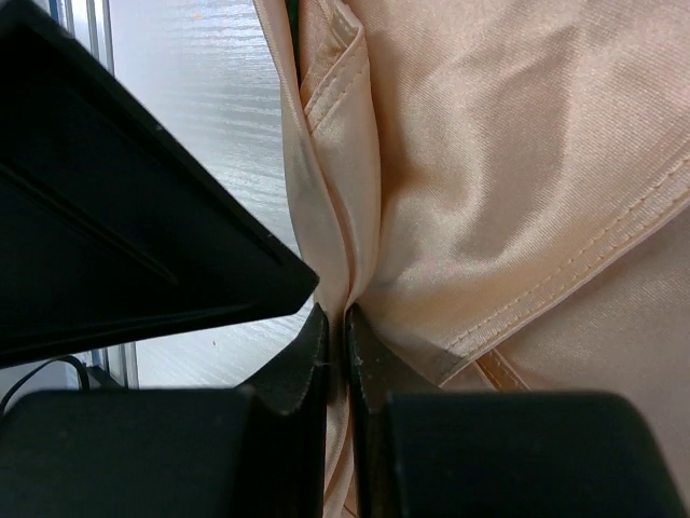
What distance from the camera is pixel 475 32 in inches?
4.15

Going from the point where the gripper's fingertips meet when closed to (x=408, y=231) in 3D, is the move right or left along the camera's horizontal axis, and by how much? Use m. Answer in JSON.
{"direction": "right", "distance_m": 0.022}

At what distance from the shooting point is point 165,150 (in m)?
0.08

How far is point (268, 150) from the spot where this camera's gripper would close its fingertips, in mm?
75

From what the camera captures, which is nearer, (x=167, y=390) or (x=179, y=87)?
(x=167, y=390)

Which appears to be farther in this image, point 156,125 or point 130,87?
point 130,87

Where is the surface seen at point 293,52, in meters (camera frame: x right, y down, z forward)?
(-0.016, -0.066, 0.133)

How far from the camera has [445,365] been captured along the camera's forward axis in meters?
0.13

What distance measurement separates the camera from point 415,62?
0.12 metres

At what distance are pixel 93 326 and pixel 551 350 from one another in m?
0.11

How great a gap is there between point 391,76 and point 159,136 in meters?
0.07

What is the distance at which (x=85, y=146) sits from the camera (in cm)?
8.1

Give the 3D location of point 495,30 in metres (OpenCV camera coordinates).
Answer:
(0.037, -0.056, 0.103)

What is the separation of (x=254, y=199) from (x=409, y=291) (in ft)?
0.28

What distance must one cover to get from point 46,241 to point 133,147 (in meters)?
0.03

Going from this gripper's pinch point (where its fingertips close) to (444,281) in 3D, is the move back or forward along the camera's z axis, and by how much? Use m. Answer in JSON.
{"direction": "back", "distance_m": 0.024}

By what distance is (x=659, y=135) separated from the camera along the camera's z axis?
8.7 centimetres

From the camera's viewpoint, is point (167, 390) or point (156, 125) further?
point (156, 125)

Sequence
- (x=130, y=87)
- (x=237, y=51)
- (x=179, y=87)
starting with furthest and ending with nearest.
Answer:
(x=130, y=87), (x=179, y=87), (x=237, y=51)

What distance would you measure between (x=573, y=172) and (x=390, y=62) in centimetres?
6.0

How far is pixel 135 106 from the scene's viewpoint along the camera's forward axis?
77 mm

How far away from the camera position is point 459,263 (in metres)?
0.12

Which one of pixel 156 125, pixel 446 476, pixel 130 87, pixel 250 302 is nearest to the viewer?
pixel 446 476

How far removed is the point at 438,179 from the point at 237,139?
100 mm

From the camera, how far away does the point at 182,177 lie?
0.09 metres

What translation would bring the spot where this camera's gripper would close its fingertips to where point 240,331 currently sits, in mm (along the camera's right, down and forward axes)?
(-49, 15, 61)

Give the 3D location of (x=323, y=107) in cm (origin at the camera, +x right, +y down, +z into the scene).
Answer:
(-0.6, -4.6, 12.6)
